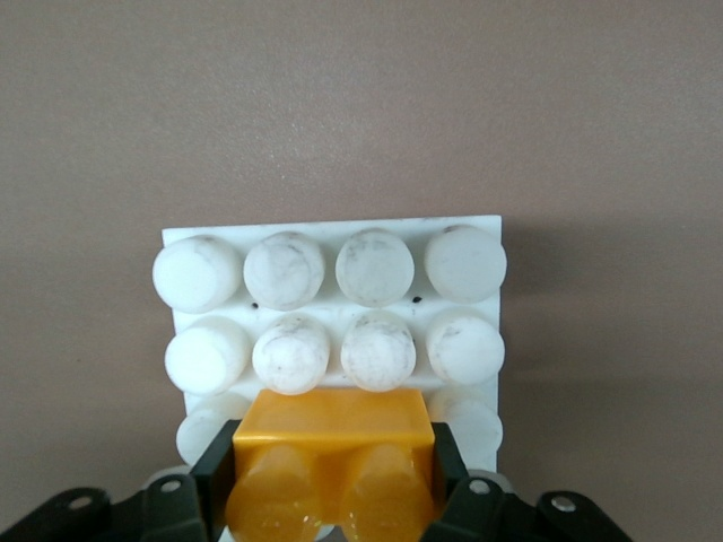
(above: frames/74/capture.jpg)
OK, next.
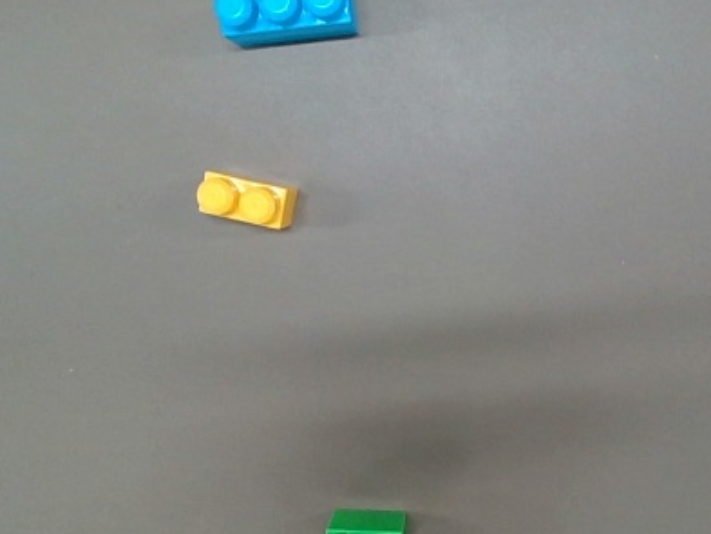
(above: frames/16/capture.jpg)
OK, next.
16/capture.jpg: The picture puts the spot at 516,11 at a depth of 52.7 cm.
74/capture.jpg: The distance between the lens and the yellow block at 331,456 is 13.5 cm.
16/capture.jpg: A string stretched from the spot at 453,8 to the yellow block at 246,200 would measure 21.2 cm.
